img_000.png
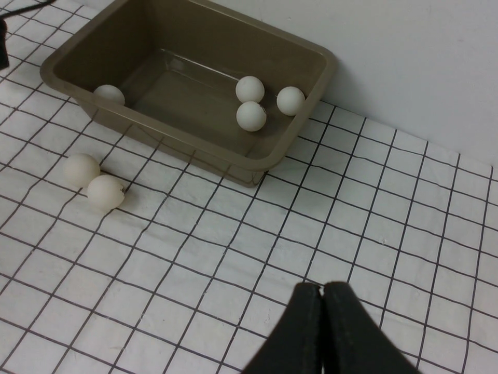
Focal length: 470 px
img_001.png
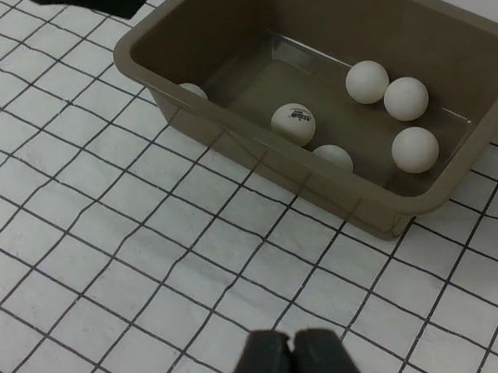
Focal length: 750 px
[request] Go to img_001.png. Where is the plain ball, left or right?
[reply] Right
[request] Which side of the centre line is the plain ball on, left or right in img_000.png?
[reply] Left
